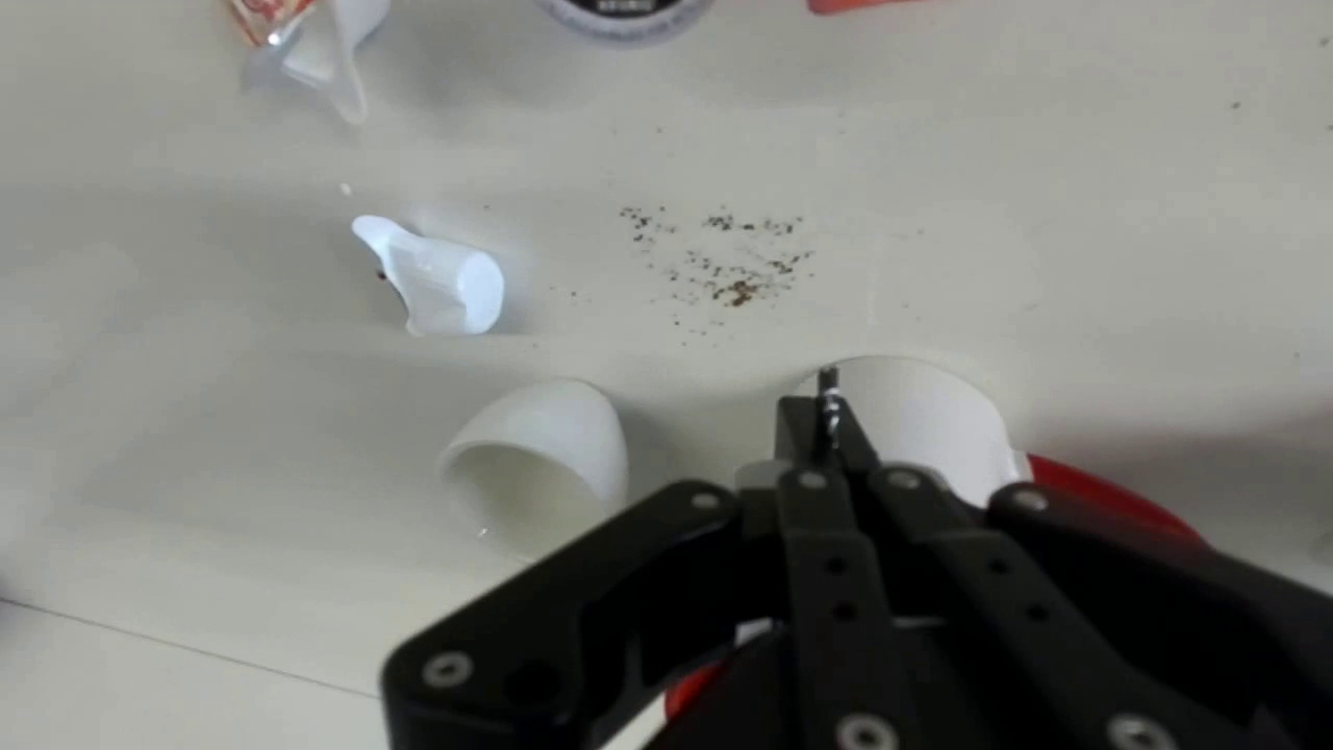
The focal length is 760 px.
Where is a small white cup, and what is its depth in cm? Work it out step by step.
Pixel: (516, 485)
Opposite edges: (457, 515), (617, 421)
Size in pixels = √((617 - 457)² + (515 - 421)²) = 186 px
Real size ≈ 6.4 cm
Depth = focal length · real size / size in pixels = 760 · 6.4 / 186 = 26.2 cm
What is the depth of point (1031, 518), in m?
0.115
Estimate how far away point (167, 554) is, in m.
0.487
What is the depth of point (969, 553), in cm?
10.0
